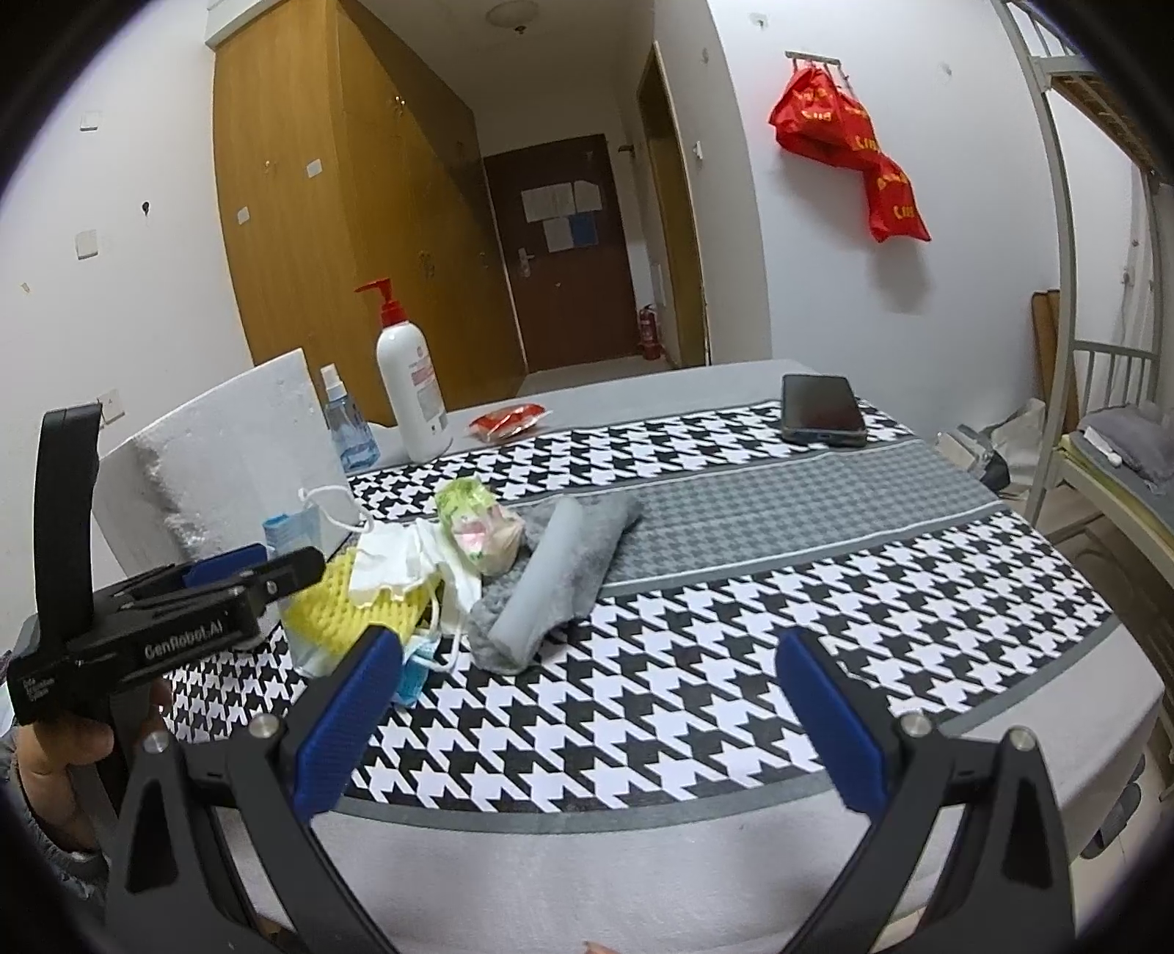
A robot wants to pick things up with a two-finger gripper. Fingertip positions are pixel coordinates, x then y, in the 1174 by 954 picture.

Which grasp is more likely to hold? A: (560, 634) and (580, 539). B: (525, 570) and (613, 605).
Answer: B

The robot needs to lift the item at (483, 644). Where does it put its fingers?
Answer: [[513, 569], [638, 592]]

